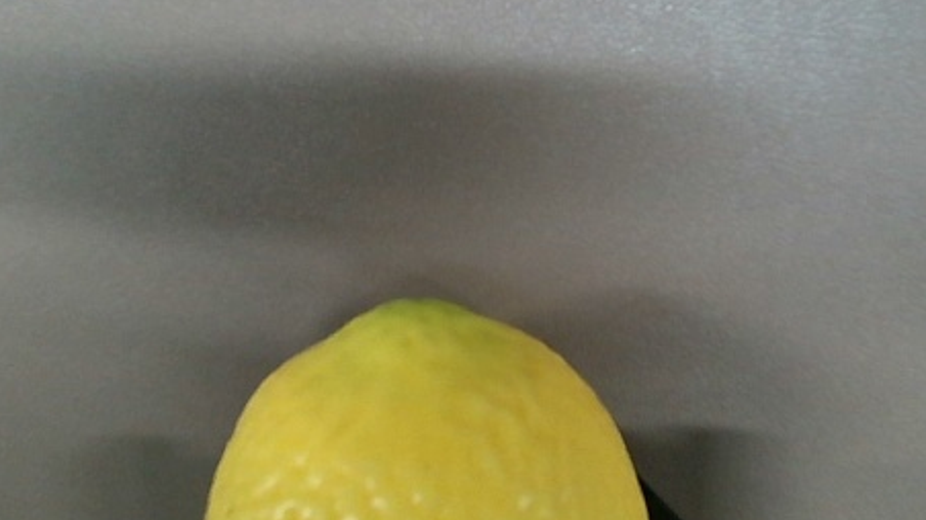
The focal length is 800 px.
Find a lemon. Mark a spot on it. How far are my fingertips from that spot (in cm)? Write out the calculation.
Where the fingertips would meet: pixel (459, 474), depth ≈ 16.4 cm
Lemon: pixel (427, 508), depth ≈ 9.8 cm
Forward = object depth − fingertip depth = 9.8 − 16.4 = -6.6 cm
Right of the fingertips ≈ 0.0 cm
Down from the fingertips ≈ -2.0 cm
Distance = √(forward² + right² + down²) = √((-6.6)² + 0.0² + (-2.0)²) = 6.9 cm
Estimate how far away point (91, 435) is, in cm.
15.6
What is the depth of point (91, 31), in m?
0.144
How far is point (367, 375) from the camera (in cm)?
11.3
